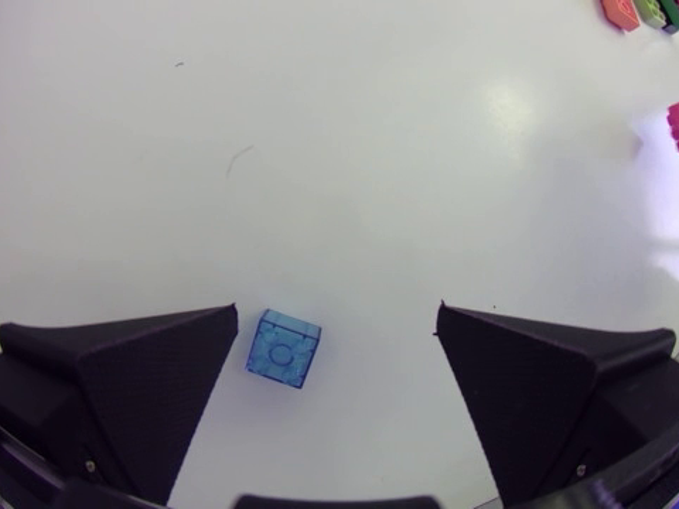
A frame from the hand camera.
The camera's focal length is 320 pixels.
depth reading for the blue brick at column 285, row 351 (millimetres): 153
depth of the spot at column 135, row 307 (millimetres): 171
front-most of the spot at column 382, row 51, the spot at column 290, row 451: spot at column 382, row 51
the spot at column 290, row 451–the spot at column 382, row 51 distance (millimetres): 253
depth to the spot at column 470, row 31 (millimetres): 153
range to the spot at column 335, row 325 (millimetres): 172
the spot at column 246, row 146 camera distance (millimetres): 161
